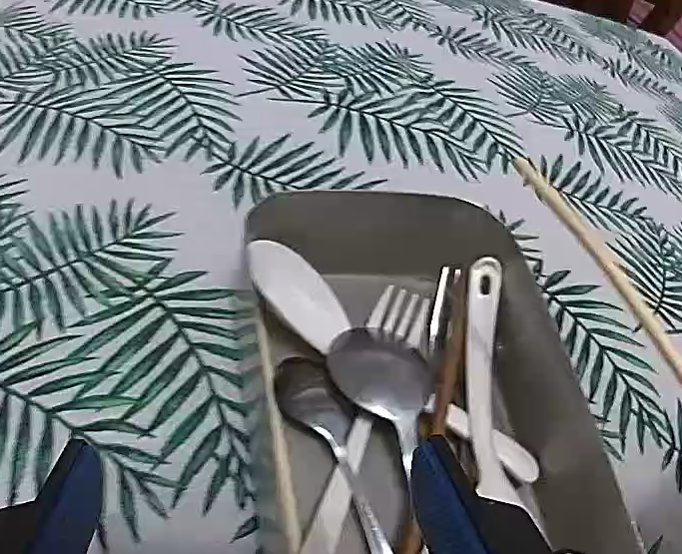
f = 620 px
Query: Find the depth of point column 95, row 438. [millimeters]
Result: 218 millimeters.
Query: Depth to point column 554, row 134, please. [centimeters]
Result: 46.2 centimeters.
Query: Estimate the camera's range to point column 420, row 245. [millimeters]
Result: 292 millimeters.
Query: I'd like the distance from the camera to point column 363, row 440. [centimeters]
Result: 23.6 centimeters.
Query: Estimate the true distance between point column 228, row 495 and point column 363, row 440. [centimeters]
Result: 5.7 centimeters.
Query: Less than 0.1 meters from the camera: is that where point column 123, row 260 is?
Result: No.
